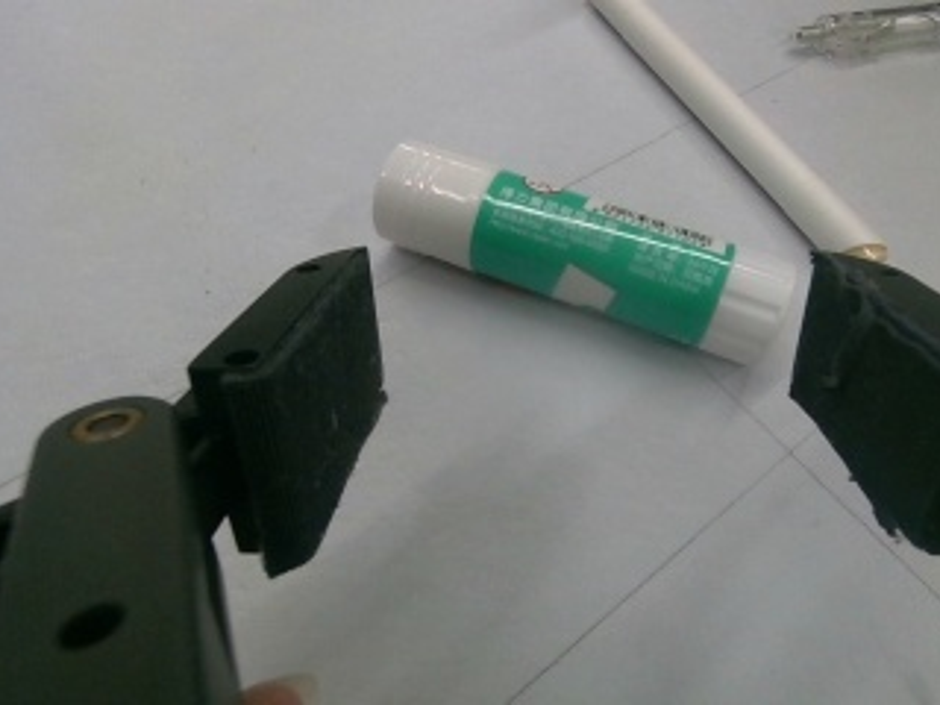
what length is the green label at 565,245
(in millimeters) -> about 56mm
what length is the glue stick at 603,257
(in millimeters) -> about 95mm
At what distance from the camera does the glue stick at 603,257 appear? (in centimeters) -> about 14cm
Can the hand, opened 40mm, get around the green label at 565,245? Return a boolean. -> true
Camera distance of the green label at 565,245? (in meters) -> about 0.14m
